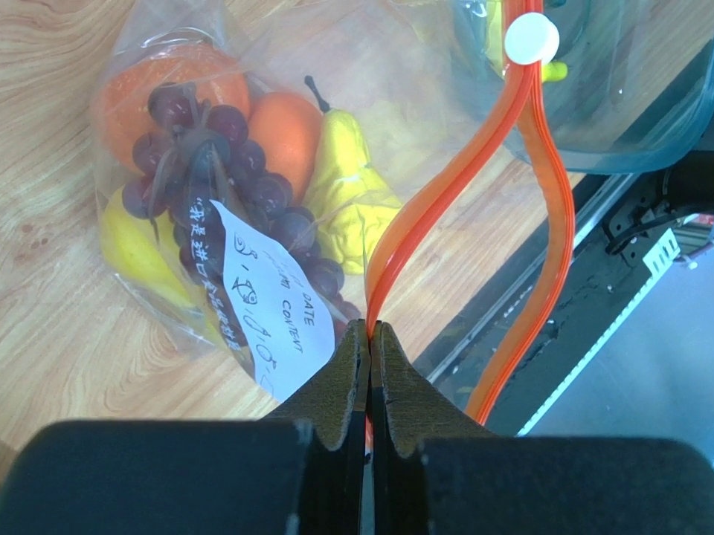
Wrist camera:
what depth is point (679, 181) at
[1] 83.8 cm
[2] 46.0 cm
2

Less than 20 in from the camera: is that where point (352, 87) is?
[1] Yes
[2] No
1

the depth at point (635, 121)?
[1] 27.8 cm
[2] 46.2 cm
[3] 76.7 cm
2

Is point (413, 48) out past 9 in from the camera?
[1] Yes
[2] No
1

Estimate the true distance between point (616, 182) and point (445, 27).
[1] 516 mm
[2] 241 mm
2

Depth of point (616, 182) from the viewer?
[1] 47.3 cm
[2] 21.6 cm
1

